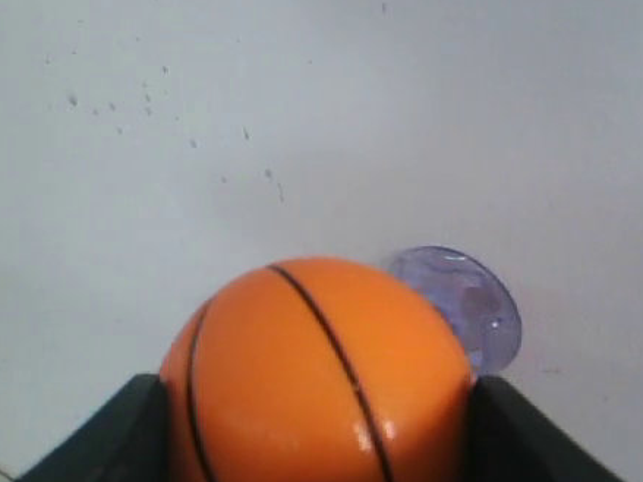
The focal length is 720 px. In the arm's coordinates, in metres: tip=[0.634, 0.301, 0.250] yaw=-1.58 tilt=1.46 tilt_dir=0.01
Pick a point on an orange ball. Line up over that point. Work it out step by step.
Orange ball: pixel (318, 378)
Where the gripper would land: (318, 427)
Offset right in the image ≈ 0.002 m
Offset up in the image ≈ -0.010 m, ignoring height (the point only appears above the landing spot because of the viewpoint)
Image right, in the arm's axes = (cos(yaw), sin(yaw)) = (cos(-1.58), sin(-1.58)) = (-0.009, -1.000)
Image up, in the arm's axes = (-sin(yaw), cos(yaw)) = (1.000, -0.009)
Move = offset right * image right + offset up * image up = 0.002 * (-0.009, -1.000) + (-0.010) * (1.000, -0.009) = (-0.010, -0.002) m
New position = tip + move = (0.634, 0.301) + (-0.010, -0.002) = (0.624, 0.299) m
Length of the move = sqrt((-0.010)^2 + (-0.002)^2) = 0.010 m
Lined up already (within 0.02 m)? 0.010 < 0.02, so yes
